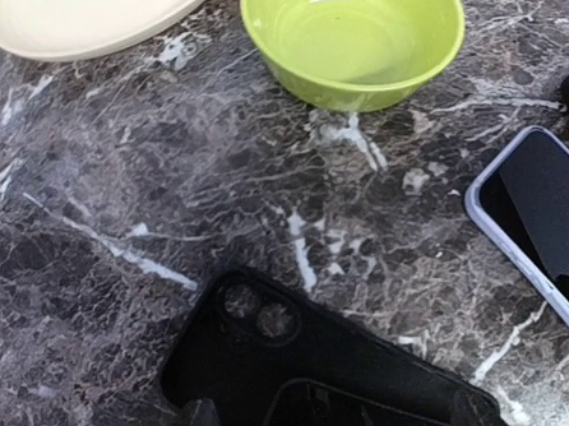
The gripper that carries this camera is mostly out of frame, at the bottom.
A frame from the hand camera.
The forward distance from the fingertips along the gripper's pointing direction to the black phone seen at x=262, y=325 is 3.5 inches.
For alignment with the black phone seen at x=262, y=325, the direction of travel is left.
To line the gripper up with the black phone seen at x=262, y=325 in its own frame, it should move 1.3 inches to the left and 2.0 inches down.
